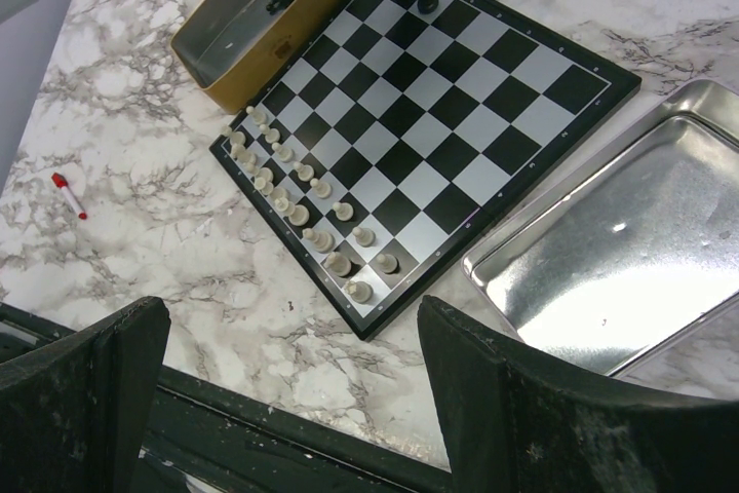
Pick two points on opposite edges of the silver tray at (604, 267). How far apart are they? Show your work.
Physical size ≈ 12.2 cm
Opposite edges: (585, 163), (701, 315)
Size in the image = √((701 − 585)² + (315 − 163)²) = 191 px
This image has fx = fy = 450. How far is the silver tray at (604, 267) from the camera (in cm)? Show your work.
Depth = focal length × physical size / size in the image = 450 × 12.2 / 191 = 28.7 cm
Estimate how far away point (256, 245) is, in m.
0.459
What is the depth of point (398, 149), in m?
0.392
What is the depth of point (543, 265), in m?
0.327
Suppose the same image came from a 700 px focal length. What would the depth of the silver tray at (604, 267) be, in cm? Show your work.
Depth = focal length × physical size / size in the image = 700 × 12.2 / 191 = 44.7 cm
